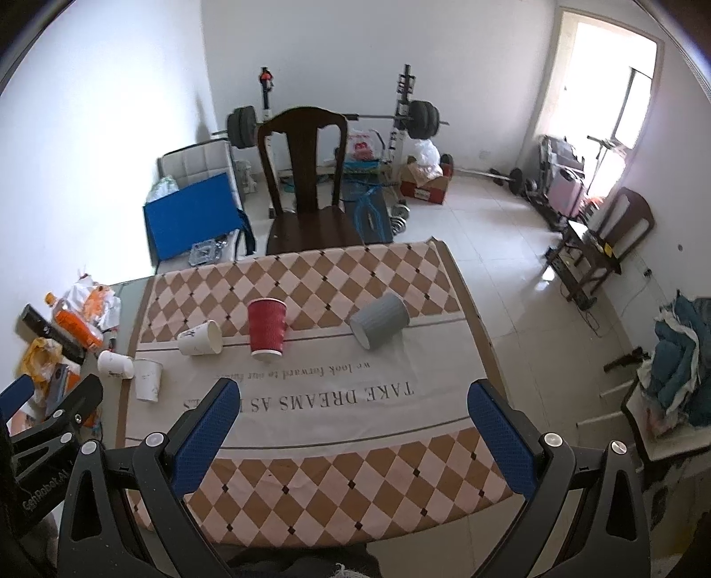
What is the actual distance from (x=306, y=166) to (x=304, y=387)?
1.061 meters

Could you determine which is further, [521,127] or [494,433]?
[521,127]

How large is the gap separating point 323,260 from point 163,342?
0.476 meters

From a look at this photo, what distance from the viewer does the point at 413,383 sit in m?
0.540

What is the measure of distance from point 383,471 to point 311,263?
1.725ft

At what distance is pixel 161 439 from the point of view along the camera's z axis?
0.063 meters

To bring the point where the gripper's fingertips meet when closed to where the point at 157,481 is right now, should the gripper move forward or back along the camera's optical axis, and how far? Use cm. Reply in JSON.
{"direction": "back", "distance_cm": 8.2}

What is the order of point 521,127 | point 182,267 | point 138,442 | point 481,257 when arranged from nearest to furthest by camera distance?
point 138,442 → point 182,267 → point 481,257 → point 521,127

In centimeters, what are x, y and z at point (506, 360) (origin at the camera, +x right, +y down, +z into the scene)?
(86.5, 32.5, 135.1)

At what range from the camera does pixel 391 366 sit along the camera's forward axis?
0.562m

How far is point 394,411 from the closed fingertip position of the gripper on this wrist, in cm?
42.4

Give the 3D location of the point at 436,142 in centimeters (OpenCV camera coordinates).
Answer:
(78.9, -152.3, 219.6)

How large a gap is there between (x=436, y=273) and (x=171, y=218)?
116.1cm

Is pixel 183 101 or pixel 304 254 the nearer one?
pixel 304 254

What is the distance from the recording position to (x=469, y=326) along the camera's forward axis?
0.622 meters

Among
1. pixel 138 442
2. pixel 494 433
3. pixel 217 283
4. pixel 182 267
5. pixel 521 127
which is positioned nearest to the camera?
pixel 494 433

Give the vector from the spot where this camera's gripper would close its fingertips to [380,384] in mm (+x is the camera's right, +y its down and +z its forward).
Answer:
(53, 129, 408)

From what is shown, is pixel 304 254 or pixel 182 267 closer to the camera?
pixel 304 254

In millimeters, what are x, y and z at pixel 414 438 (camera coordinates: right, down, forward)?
(117, 261, 474)

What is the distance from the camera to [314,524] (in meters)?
0.371

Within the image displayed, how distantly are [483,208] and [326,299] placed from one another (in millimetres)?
2146

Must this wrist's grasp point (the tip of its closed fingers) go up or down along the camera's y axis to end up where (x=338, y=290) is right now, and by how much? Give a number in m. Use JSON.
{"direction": "up", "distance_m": 0.066}

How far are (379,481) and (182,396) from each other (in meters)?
0.445

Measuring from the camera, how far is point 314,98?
171.8 centimetres

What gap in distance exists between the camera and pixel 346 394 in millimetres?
524

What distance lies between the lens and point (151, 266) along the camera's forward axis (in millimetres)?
1051

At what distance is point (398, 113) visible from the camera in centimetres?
170.2
